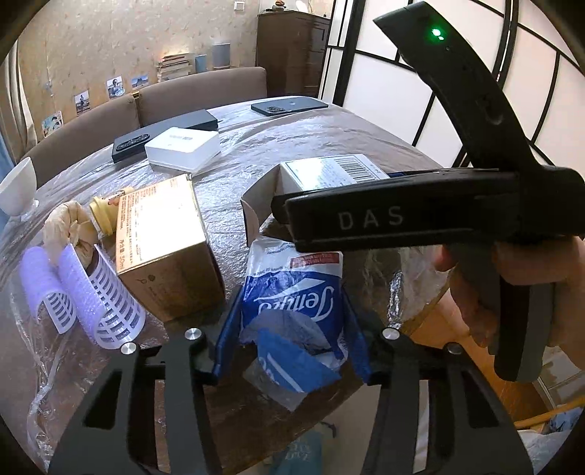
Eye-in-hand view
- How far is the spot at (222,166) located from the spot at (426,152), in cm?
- 104.8 centimetres
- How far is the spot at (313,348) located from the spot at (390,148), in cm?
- 34.2 centimetres
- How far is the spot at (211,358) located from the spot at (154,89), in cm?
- 163.8 centimetres
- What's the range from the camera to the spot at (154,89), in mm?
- 1029 millimetres
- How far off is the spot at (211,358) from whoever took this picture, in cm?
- 6.7 centimetres
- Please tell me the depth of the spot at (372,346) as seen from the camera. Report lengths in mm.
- 72 millimetres
